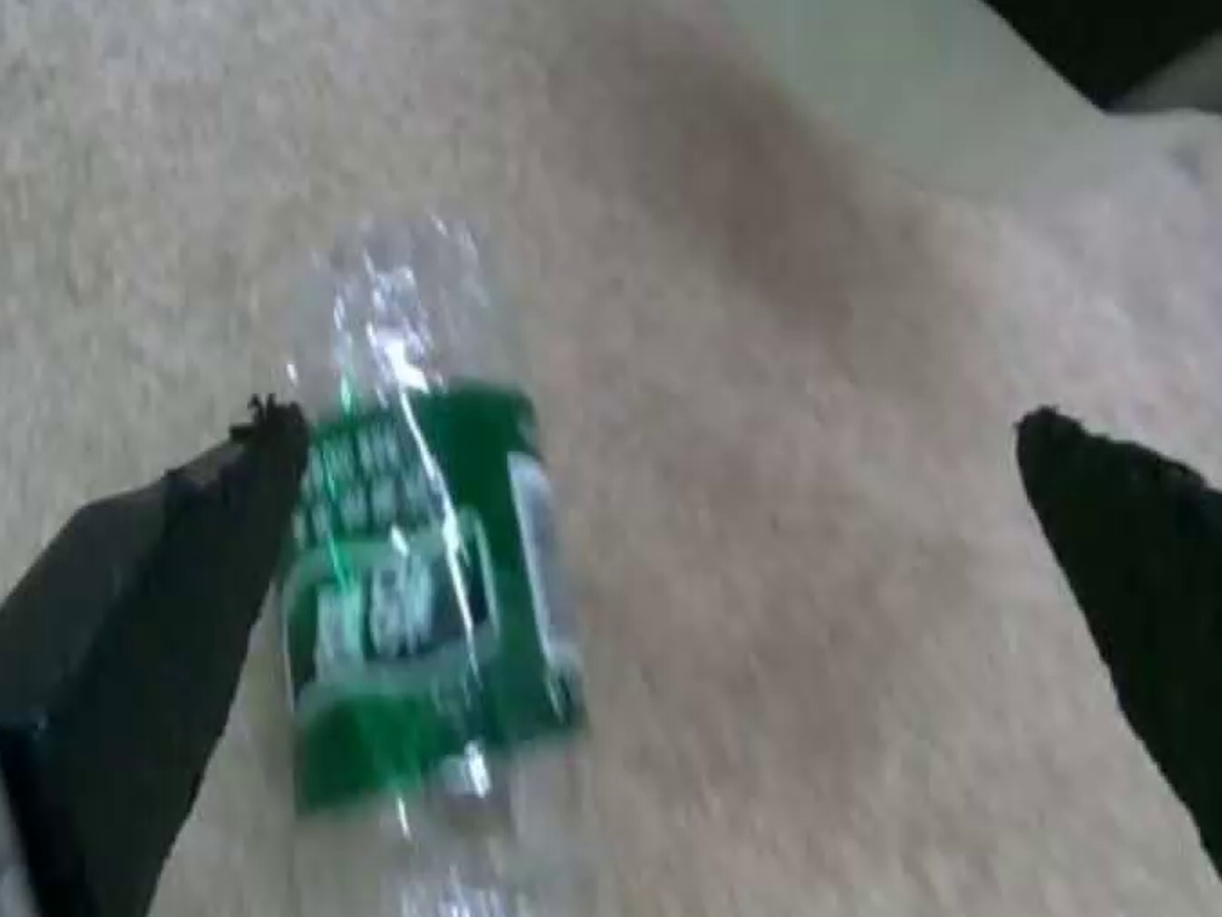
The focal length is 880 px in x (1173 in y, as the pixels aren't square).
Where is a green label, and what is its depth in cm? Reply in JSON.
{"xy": [428, 638], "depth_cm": 15.6}
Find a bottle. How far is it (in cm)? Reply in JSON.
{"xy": [446, 872], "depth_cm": 16.0}
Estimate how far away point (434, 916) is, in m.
0.162
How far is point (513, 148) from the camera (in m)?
0.276
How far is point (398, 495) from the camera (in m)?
0.162
